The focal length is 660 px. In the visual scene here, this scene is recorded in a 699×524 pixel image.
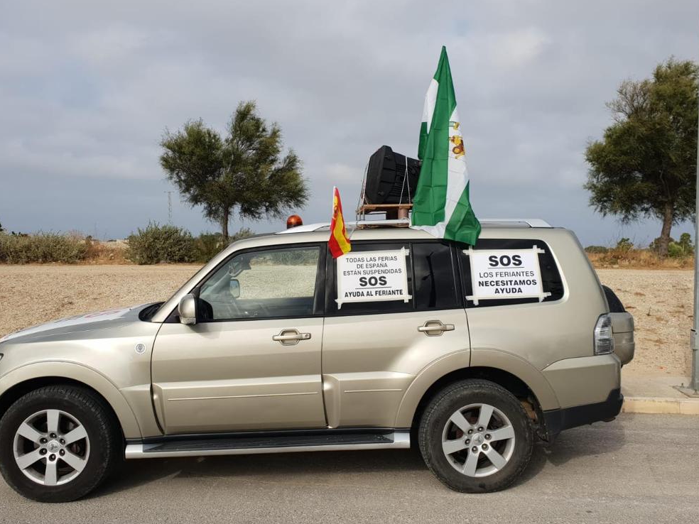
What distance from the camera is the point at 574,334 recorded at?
4717 mm

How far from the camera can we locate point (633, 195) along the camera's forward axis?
24.1 metres

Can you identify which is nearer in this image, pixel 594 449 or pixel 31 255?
pixel 594 449

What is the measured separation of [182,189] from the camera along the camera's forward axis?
90.2 feet

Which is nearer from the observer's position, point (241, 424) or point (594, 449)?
point (241, 424)

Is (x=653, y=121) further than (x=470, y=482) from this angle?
Yes

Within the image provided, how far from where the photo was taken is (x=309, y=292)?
4.82m

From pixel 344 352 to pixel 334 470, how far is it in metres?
1.22

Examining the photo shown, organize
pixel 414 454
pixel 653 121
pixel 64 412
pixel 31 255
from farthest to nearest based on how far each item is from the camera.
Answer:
pixel 653 121 → pixel 31 255 → pixel 414 454 → pixel 64 412

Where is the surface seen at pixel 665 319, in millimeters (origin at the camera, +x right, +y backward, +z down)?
(5385, -11152, 976)

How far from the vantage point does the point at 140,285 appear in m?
13.4

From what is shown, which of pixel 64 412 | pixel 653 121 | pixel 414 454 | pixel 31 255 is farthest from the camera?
pixel 653 121

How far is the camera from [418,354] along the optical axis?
4.59m

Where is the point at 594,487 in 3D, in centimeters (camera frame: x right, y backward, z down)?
(180, -479, 166)

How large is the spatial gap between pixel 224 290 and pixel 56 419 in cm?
144

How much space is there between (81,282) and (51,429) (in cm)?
960

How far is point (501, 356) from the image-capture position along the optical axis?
461cm

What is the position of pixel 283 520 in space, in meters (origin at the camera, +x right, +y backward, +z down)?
(-0.43, -4.24, 1.68)

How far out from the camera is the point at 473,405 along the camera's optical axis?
181 inches

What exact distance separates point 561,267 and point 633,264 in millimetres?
14519

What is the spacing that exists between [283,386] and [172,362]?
782 mm

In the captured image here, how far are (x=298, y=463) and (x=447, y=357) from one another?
1715mm

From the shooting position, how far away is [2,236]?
19225 mm
